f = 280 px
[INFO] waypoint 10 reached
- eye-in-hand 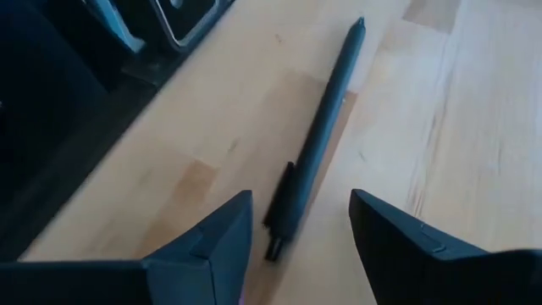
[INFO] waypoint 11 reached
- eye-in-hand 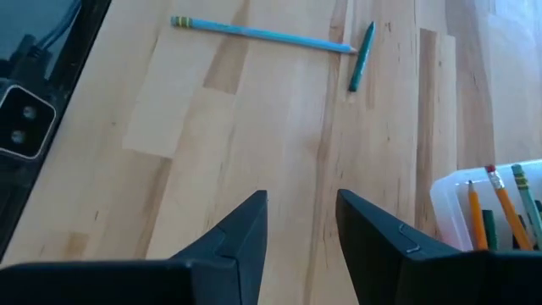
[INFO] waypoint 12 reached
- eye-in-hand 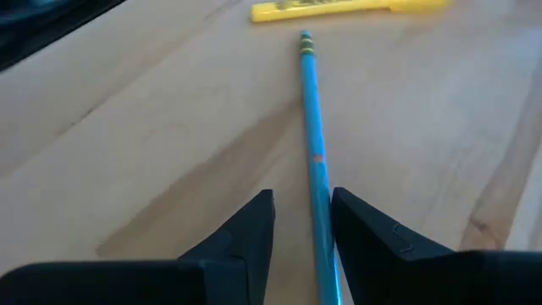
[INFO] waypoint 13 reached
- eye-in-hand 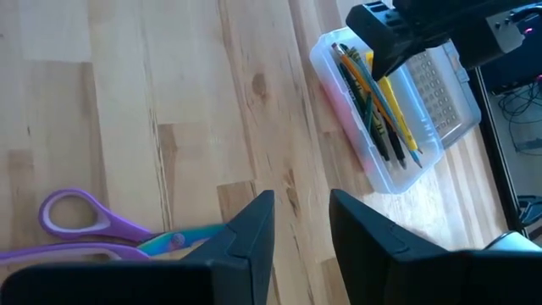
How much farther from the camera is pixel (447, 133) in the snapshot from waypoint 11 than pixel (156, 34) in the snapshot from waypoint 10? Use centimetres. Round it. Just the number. 15
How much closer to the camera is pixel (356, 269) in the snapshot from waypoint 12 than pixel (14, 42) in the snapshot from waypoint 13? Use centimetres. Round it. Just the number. 13
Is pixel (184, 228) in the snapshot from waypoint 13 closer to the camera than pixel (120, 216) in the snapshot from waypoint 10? No
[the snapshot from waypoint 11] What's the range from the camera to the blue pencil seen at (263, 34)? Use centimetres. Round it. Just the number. 27
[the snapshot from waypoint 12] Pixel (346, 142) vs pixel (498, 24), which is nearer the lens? pixel (346, 142)
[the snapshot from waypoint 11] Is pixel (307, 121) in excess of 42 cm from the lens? No
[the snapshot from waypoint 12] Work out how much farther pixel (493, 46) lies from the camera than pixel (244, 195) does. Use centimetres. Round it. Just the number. 4
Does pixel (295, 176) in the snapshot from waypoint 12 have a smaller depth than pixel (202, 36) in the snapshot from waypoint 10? Yes
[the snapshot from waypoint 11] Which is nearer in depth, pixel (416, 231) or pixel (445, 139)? pixel (416, 231)
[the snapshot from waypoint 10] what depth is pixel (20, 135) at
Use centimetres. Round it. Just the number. 13
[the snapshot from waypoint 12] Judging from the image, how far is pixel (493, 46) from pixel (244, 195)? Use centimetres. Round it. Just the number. 14
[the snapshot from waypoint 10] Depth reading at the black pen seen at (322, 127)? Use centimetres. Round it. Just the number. 13
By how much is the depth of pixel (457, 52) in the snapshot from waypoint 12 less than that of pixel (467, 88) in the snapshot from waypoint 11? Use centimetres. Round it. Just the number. 17
